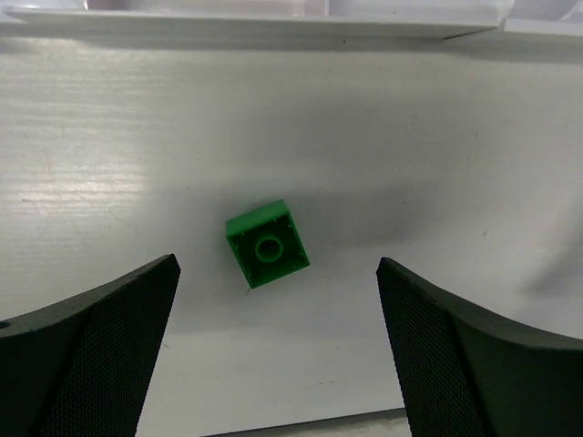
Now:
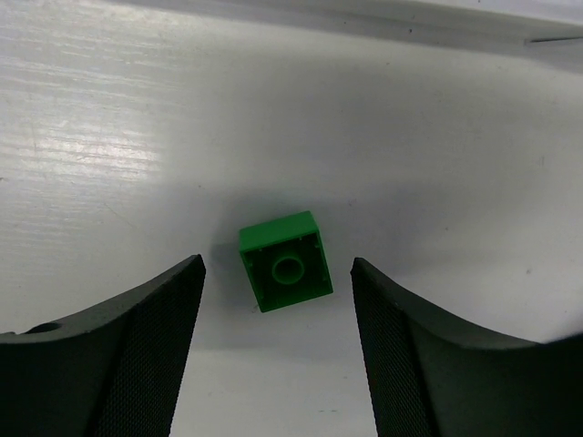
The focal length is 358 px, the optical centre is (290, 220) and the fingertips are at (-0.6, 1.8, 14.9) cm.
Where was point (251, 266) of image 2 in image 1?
[237, 248]
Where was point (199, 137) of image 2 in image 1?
[182, 147]
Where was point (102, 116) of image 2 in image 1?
[102, 139]
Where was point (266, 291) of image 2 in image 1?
[253, 270]
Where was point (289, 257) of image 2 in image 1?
[268, 238]
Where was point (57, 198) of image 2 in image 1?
[70, 212]
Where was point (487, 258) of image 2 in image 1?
[446, 225]
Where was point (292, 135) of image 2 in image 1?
[260, 138]
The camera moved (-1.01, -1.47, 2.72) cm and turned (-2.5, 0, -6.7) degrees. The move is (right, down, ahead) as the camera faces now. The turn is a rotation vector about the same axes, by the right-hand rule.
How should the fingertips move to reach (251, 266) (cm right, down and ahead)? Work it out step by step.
In image 1: (237, 248)
Lens distortion: small
With the camera's turn undone = (237, 248) rotated by (2.5, 0, 6.7) degrees = (235, 226)
Shift in y = 226 - 266 = -40 px
Pixels from centre = 226 - 220 = 6 px
Depth = (focal length * move down - pixels from centre * move ahead) / shift = (358 * (-1.47) - 6 * 2.72) / (-40) = (-526.26 - 16.32) / (-40) = -542.58 / (-40) = 13.6 cm
Right of the camera = (x - centre x) * depth / focal length = (251 - 290) * 13.6 / 358 = -1.5 cm
Down from the camera = (y - centre y) * depth / focal length = (266 - 220) * 13.6 / 358 = 1.7 cm
From the fingertips = (right, down, depth) - fingertips = (-1.5, 1.7, 13.6) - (-0.6, 1.8, 14.9) = (-0.9, -0.1, -1.3) cm
Is that point where the fingertips would close? maybe
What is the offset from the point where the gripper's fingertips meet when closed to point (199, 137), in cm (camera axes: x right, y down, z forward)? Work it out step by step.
In image 1: (182, 147)
Lens distortion: small
With the camera's turn undone = (182, 147) rotated by (2.5, 0, 6.7) degrees = (191, 118)
Shift in y = 118 - 137 = -19 px
Pixels from centre = 118 - 220 = -102 px
Depth = (focal length * move down - pixels from centre * move ahead) / shift = (358 * (-1.47) - (-102) * 2.72) / (-19) = (-526.26 - (-277.44)) / (-19) = -248.82 / (-19) = 13.1 cm
Right of the camera = (x - centre x) * depth / focal length = (199 - 290) * 13.1 / 358 = -3.3 cm
Down from the camera = (y - centre y) * depth / focal length = (137 - 220) * 13.1 / 358 = -3.0 cm
From the fingertips = (right, down, depth) - fingertips = (-3.3, -3.0, 13.1) - (-0.6, 1.8, 14.9) = (-2.7, -4.8, -1.8) cm
Is that point where the fingertips would close? no
